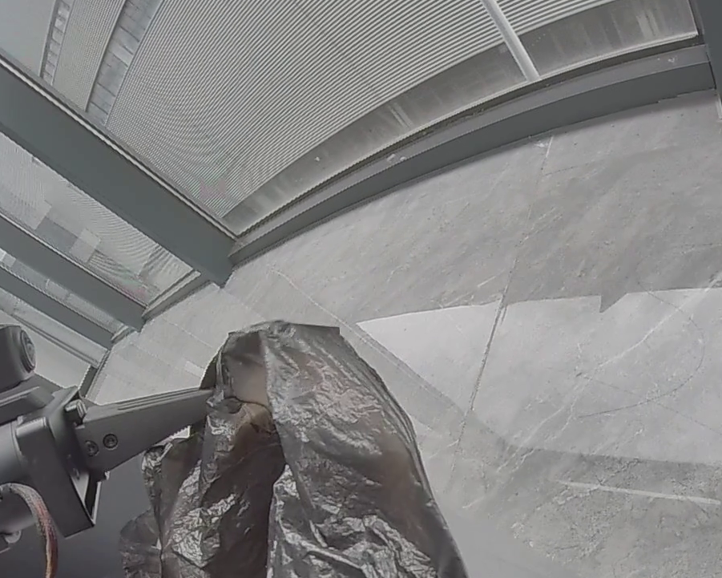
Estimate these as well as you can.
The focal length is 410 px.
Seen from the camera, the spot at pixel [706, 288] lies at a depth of 30.3cm.
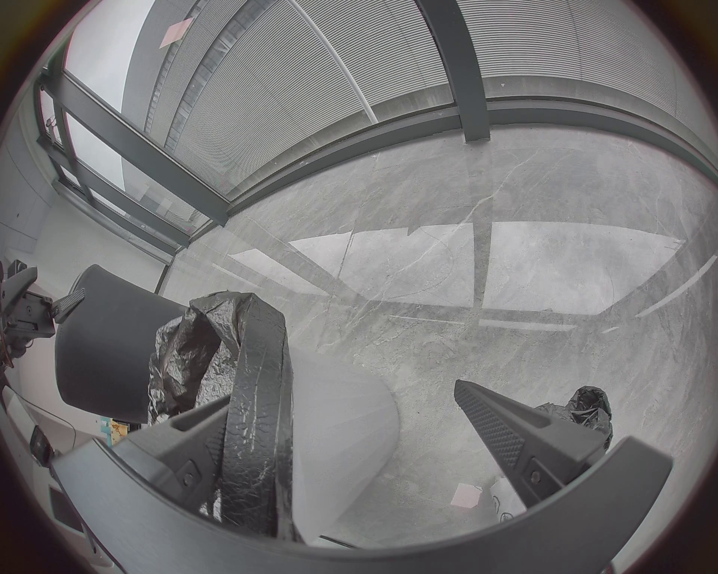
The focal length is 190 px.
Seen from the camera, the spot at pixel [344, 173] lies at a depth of 58.5cm.
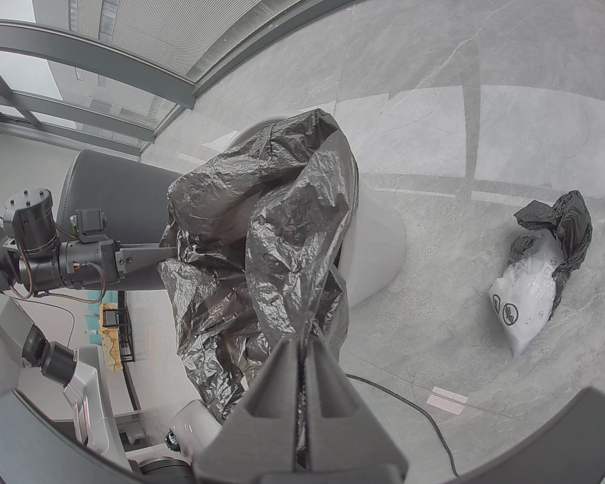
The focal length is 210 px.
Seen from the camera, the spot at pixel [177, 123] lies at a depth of 134.6cm.
